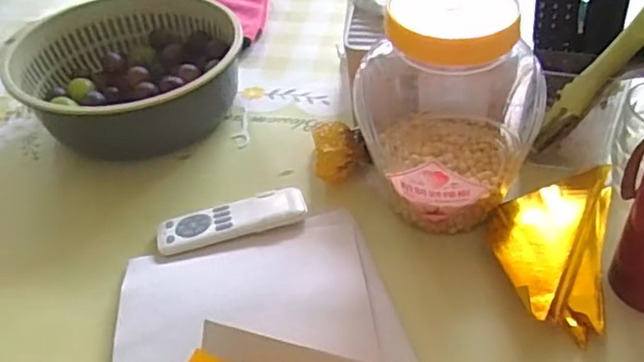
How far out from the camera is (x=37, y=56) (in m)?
0.71

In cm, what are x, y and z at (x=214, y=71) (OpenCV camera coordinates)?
(-10.6, -11.0, 66.2)

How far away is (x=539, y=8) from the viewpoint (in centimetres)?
60.0

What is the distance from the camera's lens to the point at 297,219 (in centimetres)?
55.7

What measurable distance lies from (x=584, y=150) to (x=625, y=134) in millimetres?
60

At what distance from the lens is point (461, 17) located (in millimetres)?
458

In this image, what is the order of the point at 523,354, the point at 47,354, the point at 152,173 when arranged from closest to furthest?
the point at 523,354
the point at 47,354
the point at 152,173

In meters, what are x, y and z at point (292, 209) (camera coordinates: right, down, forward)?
(-0.025, 0.026, 0.560)

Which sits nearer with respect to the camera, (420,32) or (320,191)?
(420,32)

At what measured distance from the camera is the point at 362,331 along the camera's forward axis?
0.46m

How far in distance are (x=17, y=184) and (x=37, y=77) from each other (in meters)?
0.12

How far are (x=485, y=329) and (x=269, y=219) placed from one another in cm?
20.9

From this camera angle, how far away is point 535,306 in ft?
1.43

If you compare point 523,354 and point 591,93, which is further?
point 591,93

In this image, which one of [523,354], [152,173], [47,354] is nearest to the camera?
[523,354]

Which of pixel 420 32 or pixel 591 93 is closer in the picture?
pixel 420 32

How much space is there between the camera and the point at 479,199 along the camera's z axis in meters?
0.50

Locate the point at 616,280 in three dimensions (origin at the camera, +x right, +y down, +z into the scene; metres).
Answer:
(0.237, 0.080, 0.475)

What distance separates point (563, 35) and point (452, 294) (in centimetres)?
28.4

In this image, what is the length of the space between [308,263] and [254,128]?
0.709 feet

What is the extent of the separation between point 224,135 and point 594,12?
0.39m

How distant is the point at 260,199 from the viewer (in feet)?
1.87

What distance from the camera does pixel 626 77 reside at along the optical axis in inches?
20.62
